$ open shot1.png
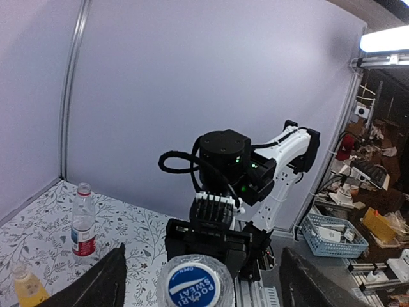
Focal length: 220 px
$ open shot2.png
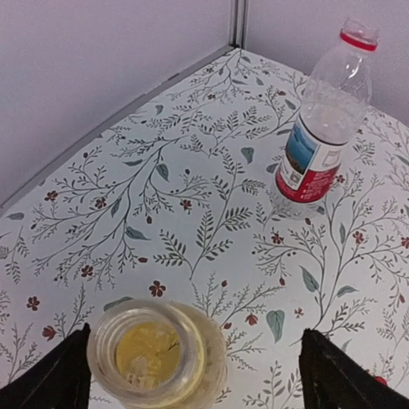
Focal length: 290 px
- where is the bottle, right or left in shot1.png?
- Left.
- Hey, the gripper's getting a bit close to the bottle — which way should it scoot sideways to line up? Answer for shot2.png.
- Right.
